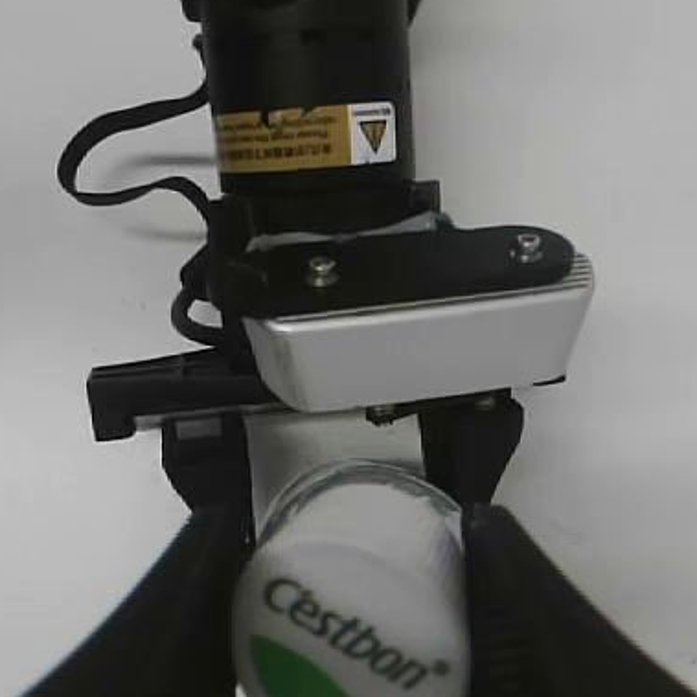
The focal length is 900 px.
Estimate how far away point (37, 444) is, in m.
0.318
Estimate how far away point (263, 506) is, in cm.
32.0
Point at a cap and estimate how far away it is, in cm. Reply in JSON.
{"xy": [352, 646], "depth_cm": 10.0}
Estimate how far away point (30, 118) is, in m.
0.326
